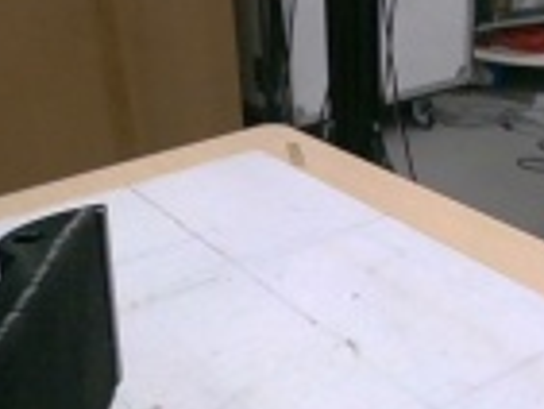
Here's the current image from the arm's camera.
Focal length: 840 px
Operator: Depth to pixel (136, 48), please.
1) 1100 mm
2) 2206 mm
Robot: 2) 2206 mm
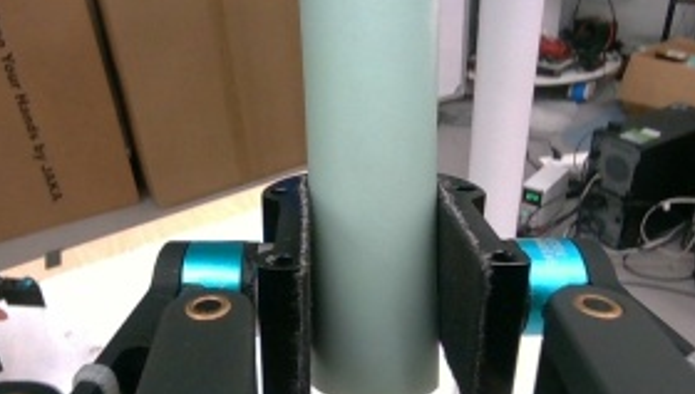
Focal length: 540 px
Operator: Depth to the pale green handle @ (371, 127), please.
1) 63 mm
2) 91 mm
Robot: 2) 91 mm
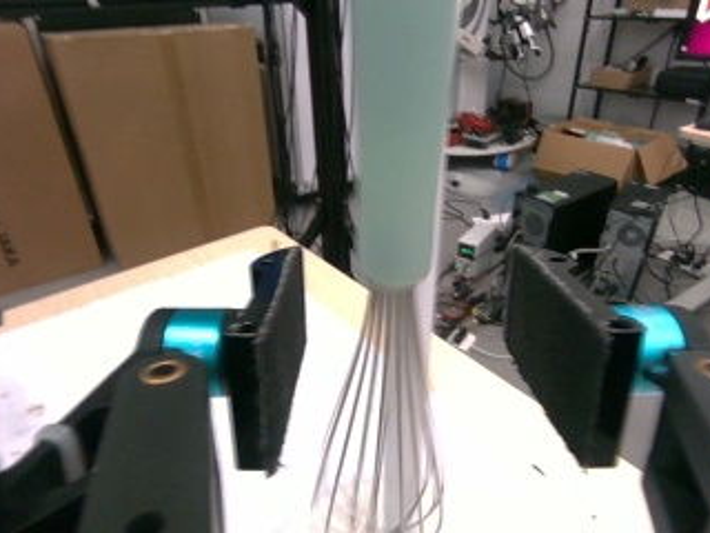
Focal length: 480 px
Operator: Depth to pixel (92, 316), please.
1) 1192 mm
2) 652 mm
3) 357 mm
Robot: 2) 652 mm
